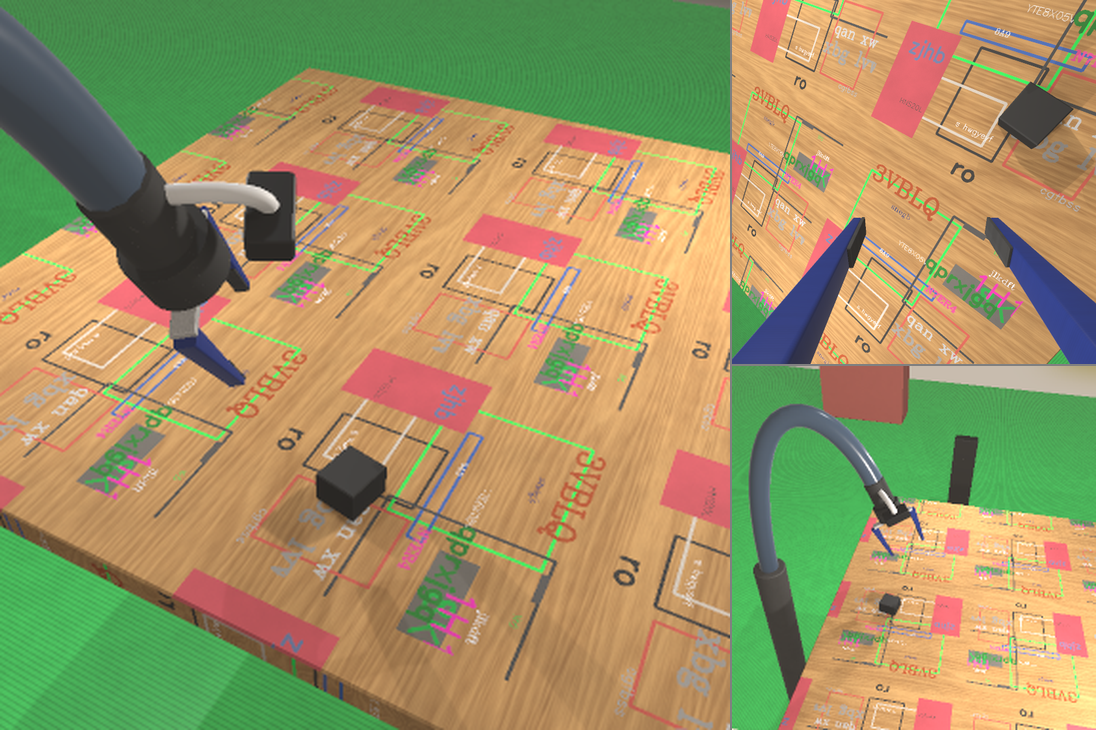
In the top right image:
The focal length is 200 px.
With respect to the gripper tips, the lateral displacement of the block located at (1033, 115) is 10.5 cm right.
Aiming the end effector at the block located at (1033, 115) requires, in the camera image, a move up.
The gripper's remaining advance to be level with the block located at (1033, 115) is 7.4 cm.
